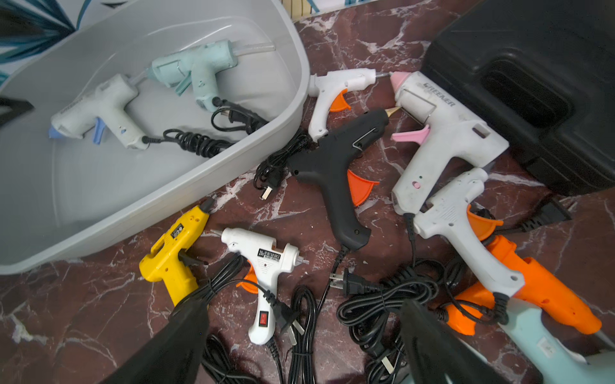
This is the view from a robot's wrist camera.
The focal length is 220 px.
Prompt: If you measured straight from the point at (490,221) to the point at (331,278) with a ruler, what would you get?
(1) 369 mm (2) 178 mm (3) 86 mm (4) 762 mm
Response: (2)

Prompt: How far apart are the point at (57,112) and the point at (66,357) in real space, point to point?
(1) 539 mm (2) 360 mm
Response: (2)

Prompt: Let me know the depth of the point at (331,278).
(1) 238 mm (2) 427 mm
Response: (1)

Prompt: 100 mm — is the point at (295,268) closer than that to the camera?
(1) No (2) Yes
Response: (1)

Prompt: How far does the camera sit from the point at (284,185)?
(1) 144 mm (2) 693 mm (3) 316 mm (4) 65 mm
Response: (3)

